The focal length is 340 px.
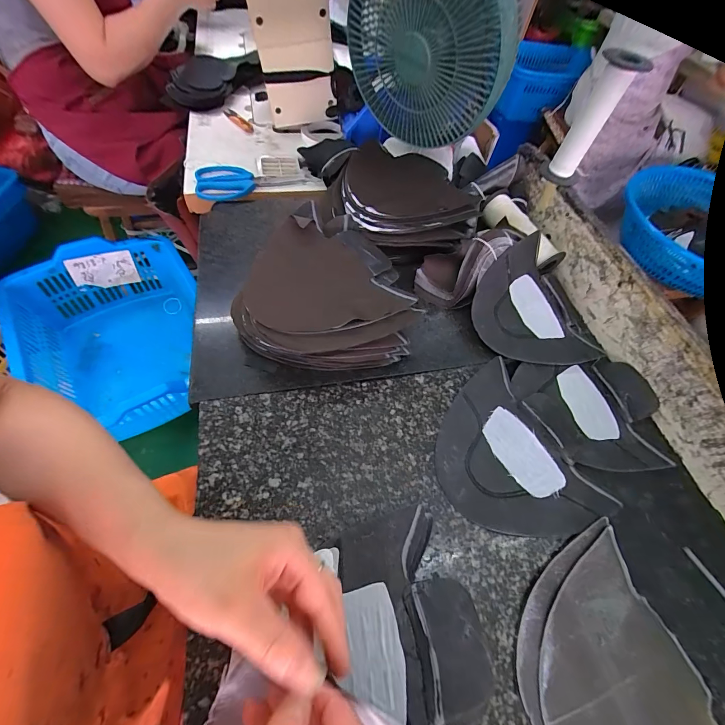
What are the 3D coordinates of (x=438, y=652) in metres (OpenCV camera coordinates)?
(0.056, 0.214, 0.251)

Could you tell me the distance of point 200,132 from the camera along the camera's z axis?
0.74 meters

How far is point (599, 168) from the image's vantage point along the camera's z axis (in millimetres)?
1382

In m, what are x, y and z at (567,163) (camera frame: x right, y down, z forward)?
(0.305, -0.296, 0.507)

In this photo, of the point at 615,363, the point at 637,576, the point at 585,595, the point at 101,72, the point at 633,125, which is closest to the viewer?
the point at 585,595

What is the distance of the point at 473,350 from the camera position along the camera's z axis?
0.43m

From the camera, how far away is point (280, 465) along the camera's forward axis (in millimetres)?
328

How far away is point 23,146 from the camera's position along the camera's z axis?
5.892 ft

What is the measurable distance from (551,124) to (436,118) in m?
1.47

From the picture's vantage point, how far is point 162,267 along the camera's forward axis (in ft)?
3.50

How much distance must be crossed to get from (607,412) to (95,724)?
0.55 metres

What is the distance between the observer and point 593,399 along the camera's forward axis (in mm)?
427

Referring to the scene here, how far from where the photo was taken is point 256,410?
357 mm

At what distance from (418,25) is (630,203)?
1185mm

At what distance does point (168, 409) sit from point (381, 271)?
2.205ft

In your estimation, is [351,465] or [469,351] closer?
[351,465]

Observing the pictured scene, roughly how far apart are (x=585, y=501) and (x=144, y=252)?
1239 mm

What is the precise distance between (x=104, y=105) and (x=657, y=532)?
1.39 meters

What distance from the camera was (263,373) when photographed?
0.39 metres

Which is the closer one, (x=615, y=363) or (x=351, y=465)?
(x=351, y=465)

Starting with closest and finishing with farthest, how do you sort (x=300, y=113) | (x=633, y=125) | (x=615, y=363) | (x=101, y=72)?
1. (x=615, y=363)
2. (x=300, y=113)
3. (x=101, y=72)
4. (x=633, y=125)

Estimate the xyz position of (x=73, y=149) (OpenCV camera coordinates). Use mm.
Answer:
(-770, -567, 907)

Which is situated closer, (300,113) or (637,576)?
(637,576)
